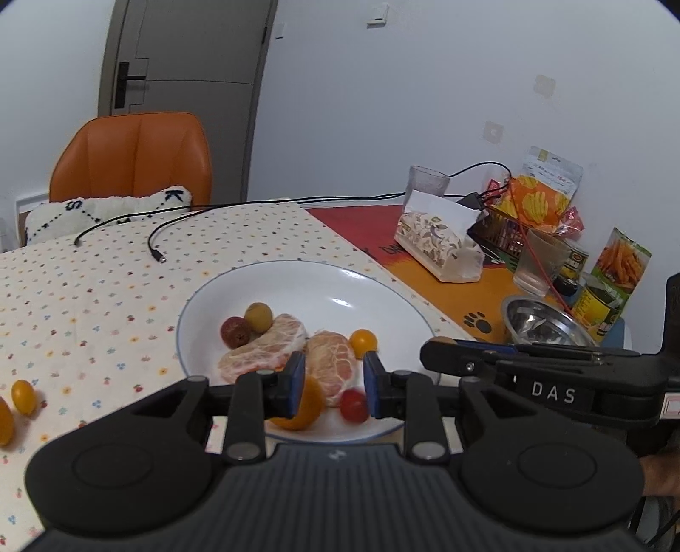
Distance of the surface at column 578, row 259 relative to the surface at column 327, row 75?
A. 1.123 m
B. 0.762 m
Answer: A
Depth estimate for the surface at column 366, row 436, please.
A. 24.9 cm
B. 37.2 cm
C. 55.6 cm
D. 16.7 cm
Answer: D
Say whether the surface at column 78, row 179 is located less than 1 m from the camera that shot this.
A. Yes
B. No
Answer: A
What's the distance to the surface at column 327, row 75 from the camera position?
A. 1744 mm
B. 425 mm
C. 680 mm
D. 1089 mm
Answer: D
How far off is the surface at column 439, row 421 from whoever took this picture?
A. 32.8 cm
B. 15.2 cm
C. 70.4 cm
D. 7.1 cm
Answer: D
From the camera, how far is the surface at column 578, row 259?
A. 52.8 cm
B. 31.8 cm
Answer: A
